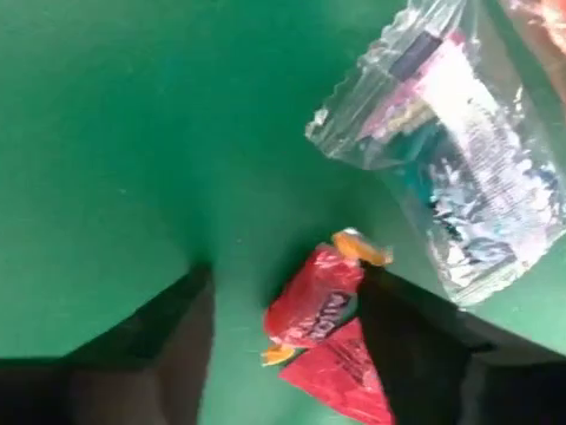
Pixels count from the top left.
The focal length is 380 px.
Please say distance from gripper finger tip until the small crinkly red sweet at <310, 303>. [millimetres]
15 mm.
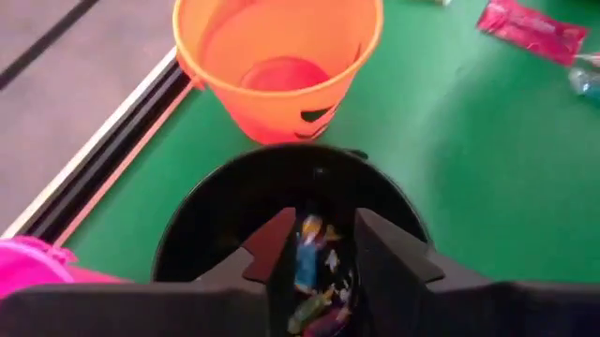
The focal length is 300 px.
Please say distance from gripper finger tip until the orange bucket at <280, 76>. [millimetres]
246 mm.
